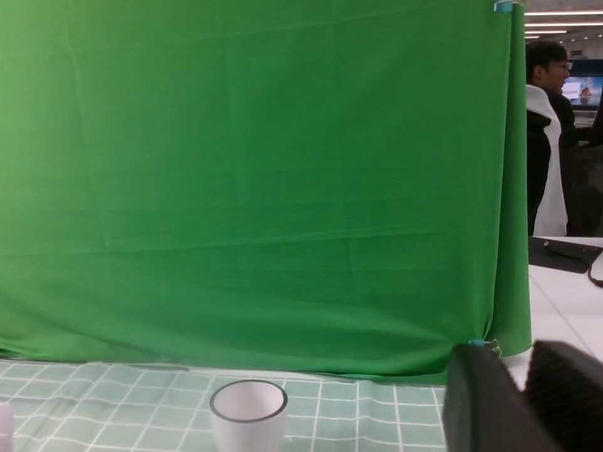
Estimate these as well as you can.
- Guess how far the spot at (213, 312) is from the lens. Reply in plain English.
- The depth is 0.771 m.
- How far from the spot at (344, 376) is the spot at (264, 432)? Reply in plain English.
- The distance is about 0.223 m.
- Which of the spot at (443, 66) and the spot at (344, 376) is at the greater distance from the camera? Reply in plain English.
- It's the spot at (344, 376).
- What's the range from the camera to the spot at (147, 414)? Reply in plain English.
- 0.673 m from the camera.
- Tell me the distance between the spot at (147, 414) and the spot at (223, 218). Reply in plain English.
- I get 0.254 m.
